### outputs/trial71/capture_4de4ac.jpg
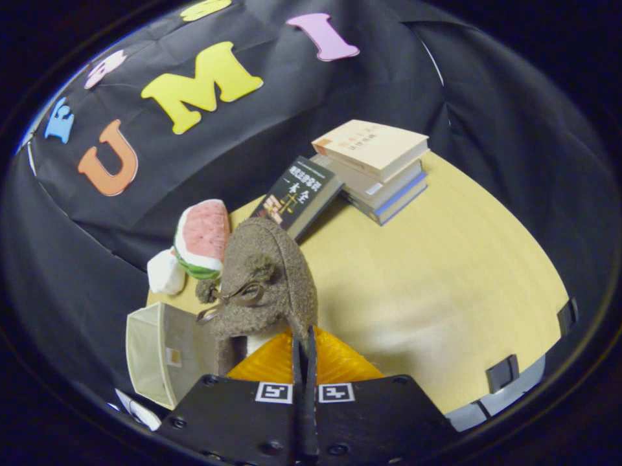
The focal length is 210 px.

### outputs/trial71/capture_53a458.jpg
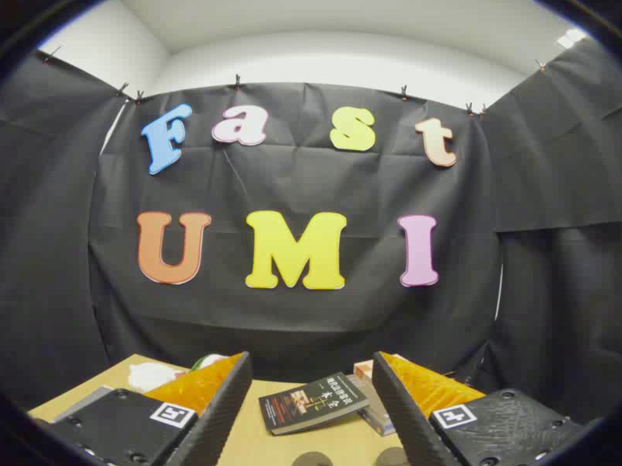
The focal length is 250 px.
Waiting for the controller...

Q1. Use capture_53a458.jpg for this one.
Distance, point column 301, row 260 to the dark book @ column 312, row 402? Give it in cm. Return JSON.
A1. {"result_cm": 53.8}

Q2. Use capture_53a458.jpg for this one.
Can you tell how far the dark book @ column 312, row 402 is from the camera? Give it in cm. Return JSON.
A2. {"result_cm": 49.5}

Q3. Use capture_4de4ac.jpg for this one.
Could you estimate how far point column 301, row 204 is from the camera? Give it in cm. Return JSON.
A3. {"result_cm": 43.5}

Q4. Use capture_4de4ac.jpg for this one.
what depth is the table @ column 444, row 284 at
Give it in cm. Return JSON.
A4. {"result_cm": 28.8}

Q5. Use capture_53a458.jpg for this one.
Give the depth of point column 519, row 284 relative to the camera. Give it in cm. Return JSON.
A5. {"result_cm": 73.8}

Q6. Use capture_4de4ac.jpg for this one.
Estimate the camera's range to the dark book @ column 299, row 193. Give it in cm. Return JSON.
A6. {"result_cm": 45.6}

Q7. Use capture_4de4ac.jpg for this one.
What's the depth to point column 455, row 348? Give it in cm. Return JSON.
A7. {"result_cm": 20.3}

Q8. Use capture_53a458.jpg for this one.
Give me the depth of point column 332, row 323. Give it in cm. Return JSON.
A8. {"result_cm": 83.2}

